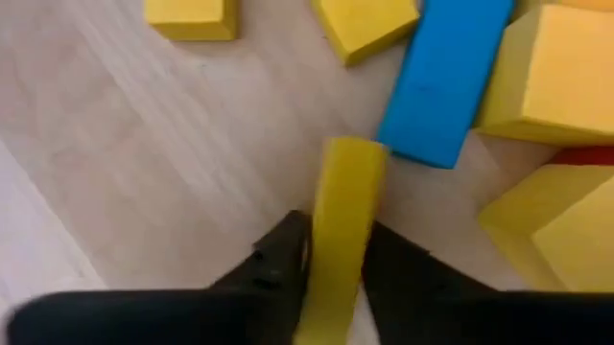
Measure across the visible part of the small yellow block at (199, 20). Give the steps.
Physical size ~ 2.8 cm
Endpoints: (146, 20), (237, 20)
Size in pixels = 237 - 146 = 91 px
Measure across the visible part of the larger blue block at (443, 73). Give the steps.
Physical size ~ 2.4 cm
Endpoints: (404, 59), (483, 87)
Size in pixels = sqrt((483 - 404)**2 + (87 - 59)**2) = 84 px
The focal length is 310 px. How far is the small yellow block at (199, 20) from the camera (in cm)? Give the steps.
Depth = focal length * physical size / size in pixels = 310 * 2.8 / 91 = 9.5 cm
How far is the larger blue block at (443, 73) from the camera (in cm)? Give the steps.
Depth = focal length * physical size / size in pixels = 310 * 2.4 / 84 = 8.9 cm
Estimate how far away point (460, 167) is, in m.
0.104
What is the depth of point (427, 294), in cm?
6.1
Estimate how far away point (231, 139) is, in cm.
10.7
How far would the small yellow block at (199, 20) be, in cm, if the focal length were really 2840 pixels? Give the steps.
Depth = focal length * physical size / size in pixels = 2840 * 2.8 / 91 = 87.4 cm
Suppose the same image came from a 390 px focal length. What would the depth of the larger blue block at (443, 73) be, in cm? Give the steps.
Depth = focal length * physical size / size in pixels = 390 * 2.4 / 84 = 11.1 cm
